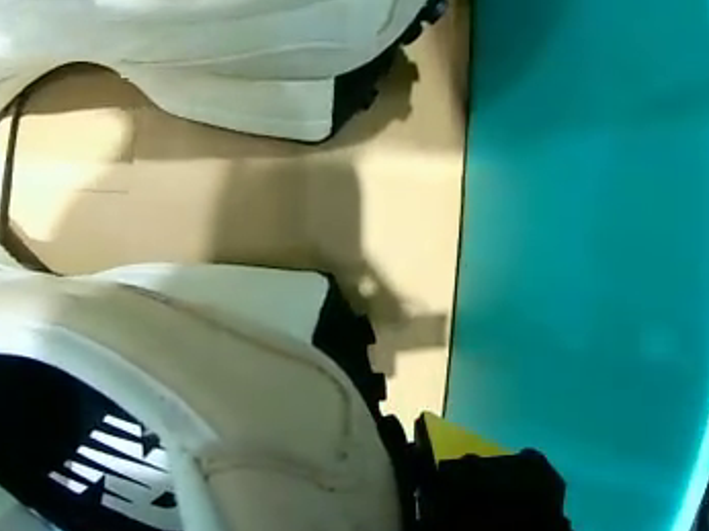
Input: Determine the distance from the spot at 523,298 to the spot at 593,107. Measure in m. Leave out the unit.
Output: 0.066
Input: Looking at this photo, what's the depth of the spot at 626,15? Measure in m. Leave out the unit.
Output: 0.086
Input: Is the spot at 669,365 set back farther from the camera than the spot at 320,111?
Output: No.
